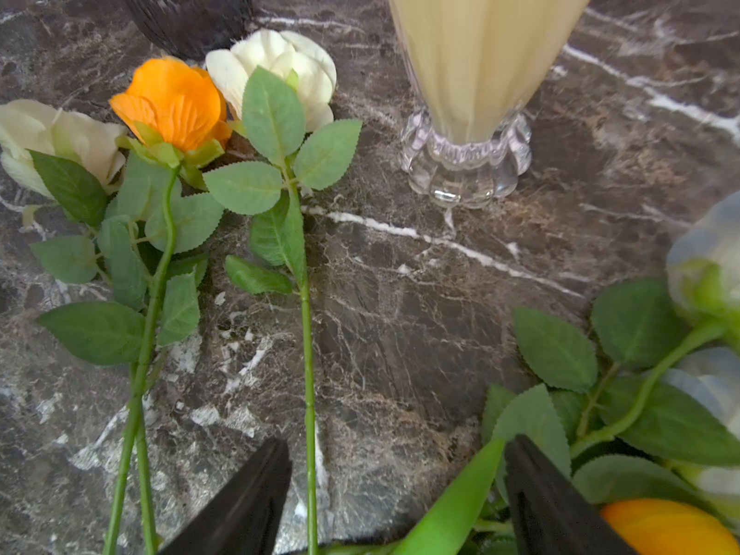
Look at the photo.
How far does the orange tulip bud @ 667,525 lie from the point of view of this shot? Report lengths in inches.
4.4 in or so.

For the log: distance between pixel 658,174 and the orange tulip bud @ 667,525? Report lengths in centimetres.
Roughly 19.0 cm in a straight line.

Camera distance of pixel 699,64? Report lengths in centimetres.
That's 21.1 cm.

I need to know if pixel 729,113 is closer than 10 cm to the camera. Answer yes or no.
No.

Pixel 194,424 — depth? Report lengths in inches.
About 7.9 in.

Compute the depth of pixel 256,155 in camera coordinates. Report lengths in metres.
That's 0.256 m.

